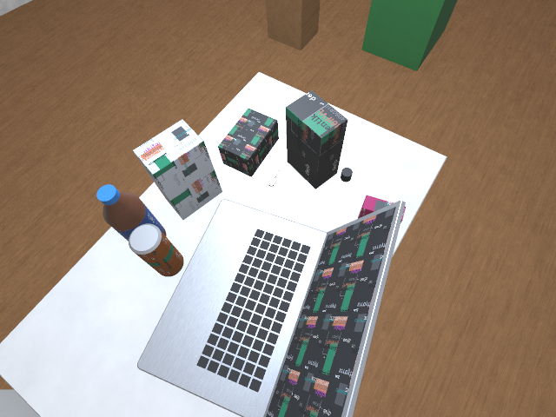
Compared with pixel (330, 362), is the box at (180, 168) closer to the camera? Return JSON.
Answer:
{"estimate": false}
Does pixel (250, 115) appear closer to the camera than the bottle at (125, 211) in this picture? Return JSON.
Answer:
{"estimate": false}
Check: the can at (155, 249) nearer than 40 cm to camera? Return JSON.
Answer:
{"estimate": false}
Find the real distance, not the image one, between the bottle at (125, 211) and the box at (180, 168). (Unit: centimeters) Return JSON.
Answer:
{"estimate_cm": 11.3}
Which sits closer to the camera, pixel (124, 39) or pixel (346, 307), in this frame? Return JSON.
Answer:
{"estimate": "pixel (346, 307)"}
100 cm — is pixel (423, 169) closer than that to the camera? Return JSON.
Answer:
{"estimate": true}
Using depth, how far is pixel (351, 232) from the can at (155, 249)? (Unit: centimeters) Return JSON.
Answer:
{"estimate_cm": 31.8}
